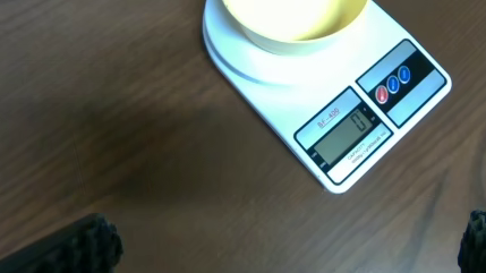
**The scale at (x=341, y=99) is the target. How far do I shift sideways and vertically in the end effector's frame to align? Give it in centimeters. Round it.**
4 centimeters to the right, then 6 centimeters down

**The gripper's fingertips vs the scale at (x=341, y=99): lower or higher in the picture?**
lower

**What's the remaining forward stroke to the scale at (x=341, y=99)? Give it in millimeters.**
approximately 214 millimeters

